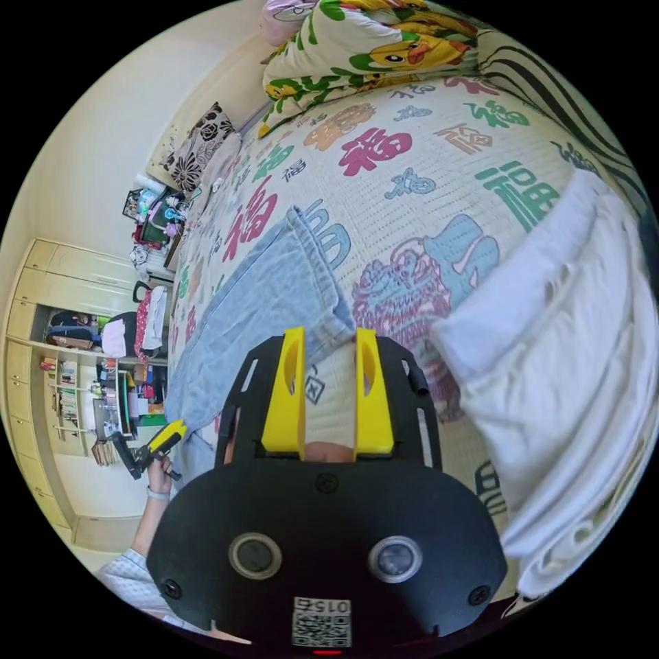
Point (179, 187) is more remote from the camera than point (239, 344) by 78.8 cm.
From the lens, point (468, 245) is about 13.5 cm away.
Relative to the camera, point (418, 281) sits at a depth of 16.0 cm.
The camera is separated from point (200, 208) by 88.3 cm.
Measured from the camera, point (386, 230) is 18.4 cm away.
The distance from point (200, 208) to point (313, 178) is 108.9 cm.
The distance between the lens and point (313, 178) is 27.4 cm.
